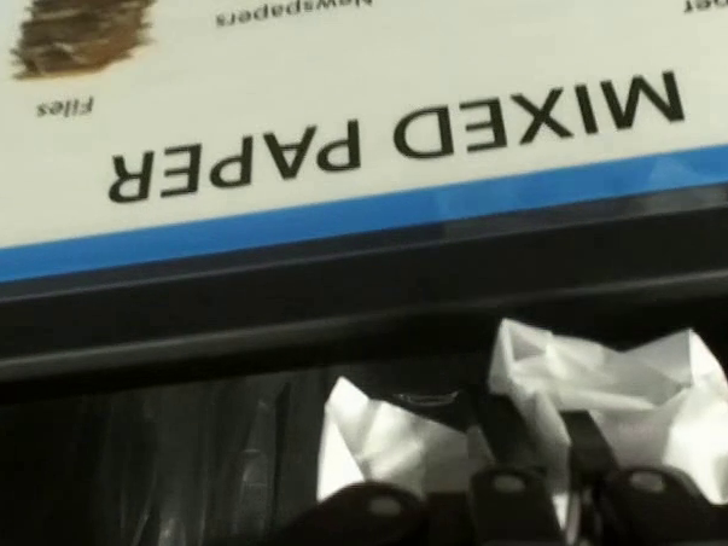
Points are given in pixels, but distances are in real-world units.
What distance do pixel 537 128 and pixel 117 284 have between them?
11.1 cm

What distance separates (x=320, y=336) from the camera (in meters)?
0.203

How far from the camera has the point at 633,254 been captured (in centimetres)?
19.8

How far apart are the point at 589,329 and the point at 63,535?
0.309 meters

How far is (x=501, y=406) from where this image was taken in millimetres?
158

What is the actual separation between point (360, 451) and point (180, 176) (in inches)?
4.11

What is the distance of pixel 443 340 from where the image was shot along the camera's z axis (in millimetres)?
203

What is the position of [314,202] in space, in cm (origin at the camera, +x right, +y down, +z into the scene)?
(-1.2, -1.8, 22.3)

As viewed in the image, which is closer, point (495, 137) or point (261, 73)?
point (495, 137)

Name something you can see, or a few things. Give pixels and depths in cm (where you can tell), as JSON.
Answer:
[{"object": "crumpled white paper", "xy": [652, 402], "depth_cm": 15.9}, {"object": "clear liner", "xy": [181, 462]}]

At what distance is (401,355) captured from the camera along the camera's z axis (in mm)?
207

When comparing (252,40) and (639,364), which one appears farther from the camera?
(252,40)

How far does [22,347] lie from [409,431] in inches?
3.99

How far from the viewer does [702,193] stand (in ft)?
0.672

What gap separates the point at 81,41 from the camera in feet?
0.913

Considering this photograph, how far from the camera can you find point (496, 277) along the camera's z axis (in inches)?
7.88

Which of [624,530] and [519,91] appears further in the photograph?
[519,91]

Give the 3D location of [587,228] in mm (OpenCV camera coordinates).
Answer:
(51, -10, 204)
